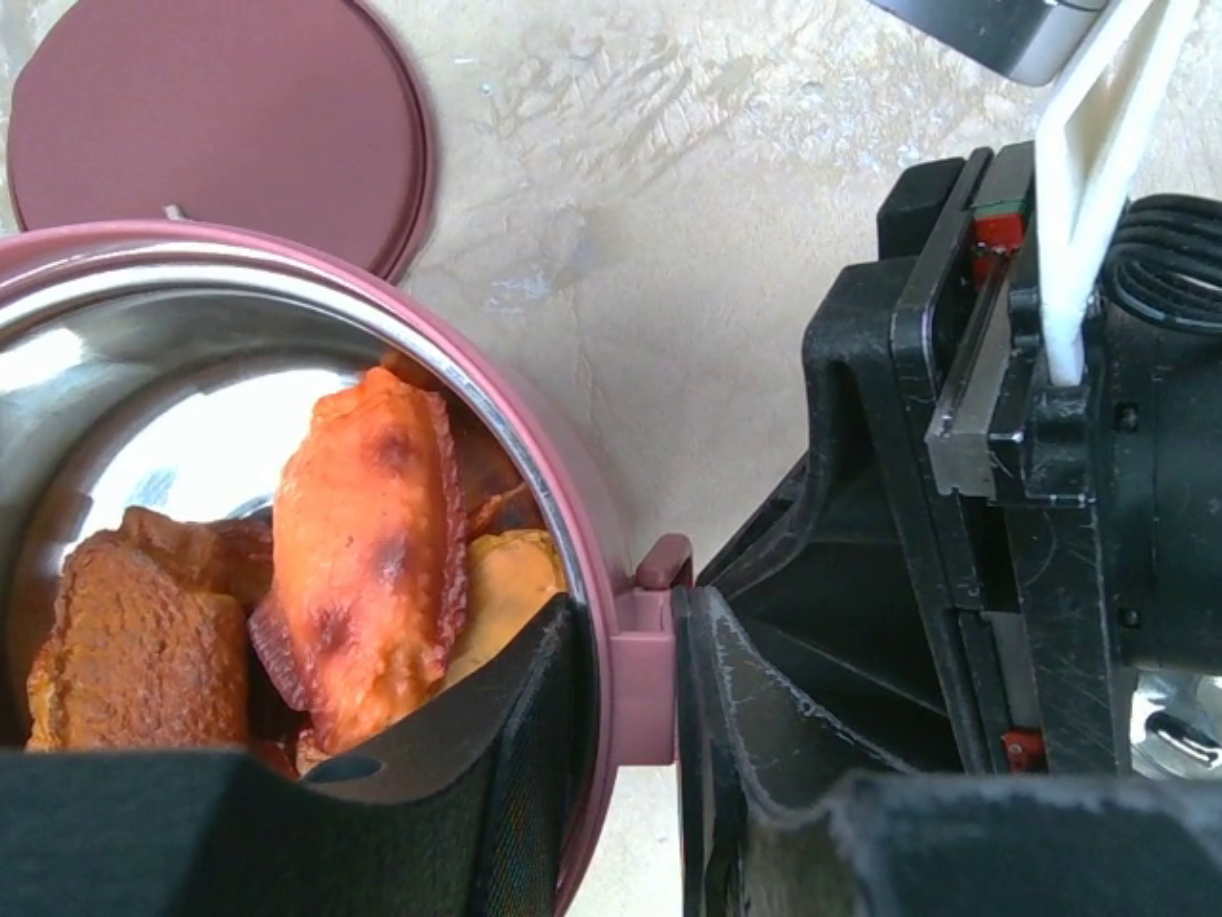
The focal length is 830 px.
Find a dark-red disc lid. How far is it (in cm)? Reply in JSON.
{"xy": [224, 113], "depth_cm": 27.6}
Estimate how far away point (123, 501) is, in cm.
15.9
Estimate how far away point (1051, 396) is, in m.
0.093
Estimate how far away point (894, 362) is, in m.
0.103
